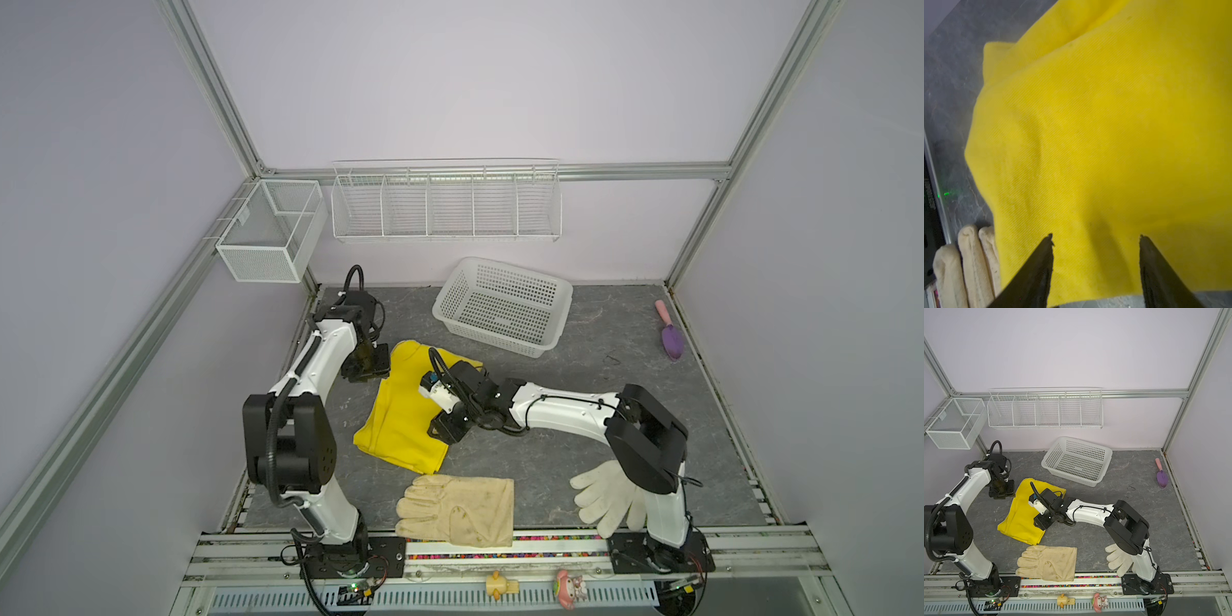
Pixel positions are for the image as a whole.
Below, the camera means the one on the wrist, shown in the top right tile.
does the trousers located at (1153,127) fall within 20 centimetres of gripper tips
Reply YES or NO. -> YES
